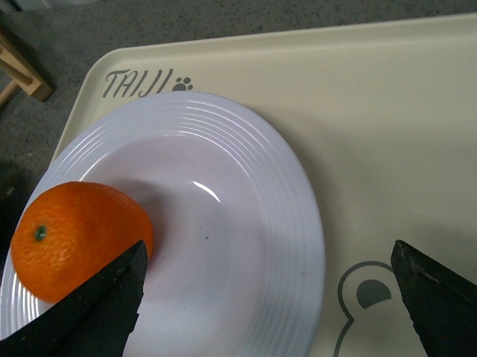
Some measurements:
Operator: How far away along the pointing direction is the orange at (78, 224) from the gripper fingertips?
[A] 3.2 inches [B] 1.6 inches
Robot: [B] 1.6 inches
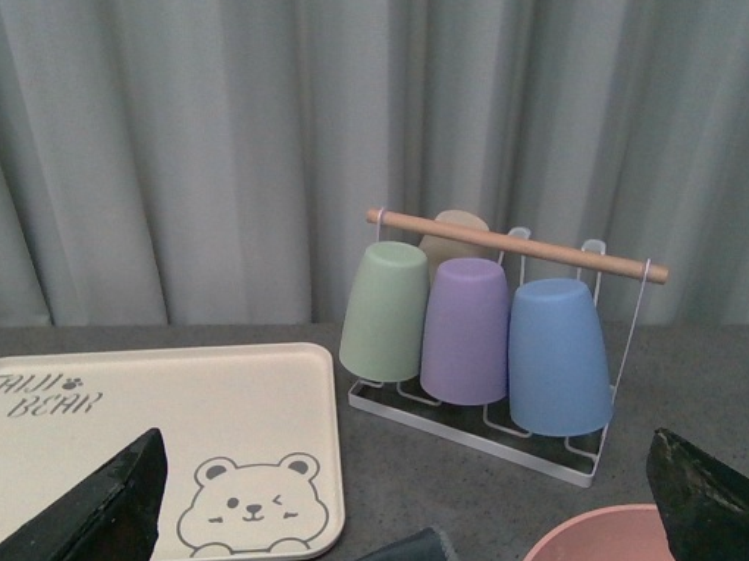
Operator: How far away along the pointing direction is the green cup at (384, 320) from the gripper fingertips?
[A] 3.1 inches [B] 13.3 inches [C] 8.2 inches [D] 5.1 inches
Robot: [B] 13.3 inches
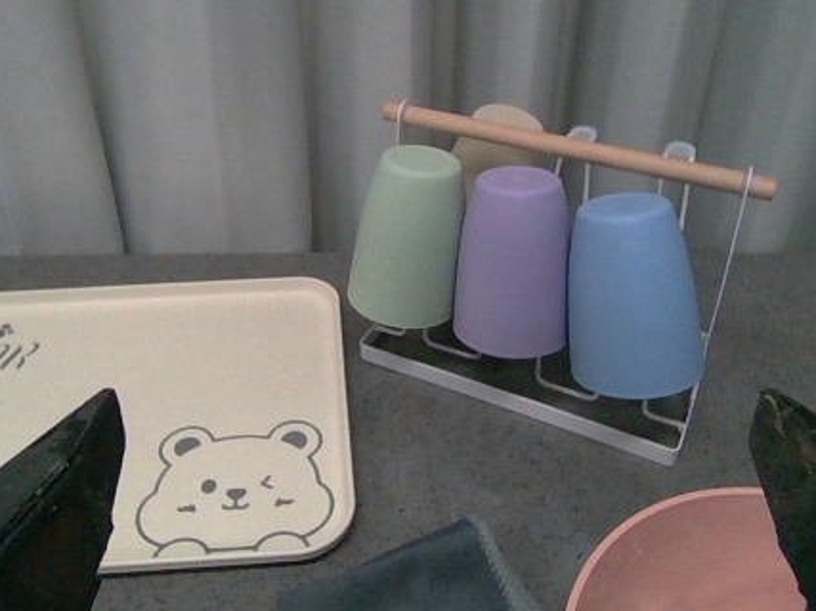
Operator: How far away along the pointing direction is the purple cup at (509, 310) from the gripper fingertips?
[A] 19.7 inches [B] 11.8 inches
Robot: [B] 11.8 inches
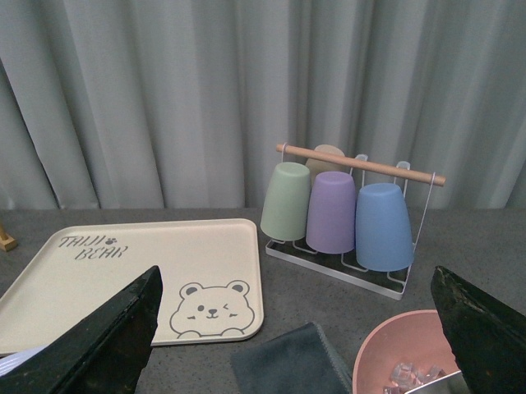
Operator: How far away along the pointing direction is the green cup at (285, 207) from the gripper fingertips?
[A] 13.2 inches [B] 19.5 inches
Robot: [A] 13.2 inches
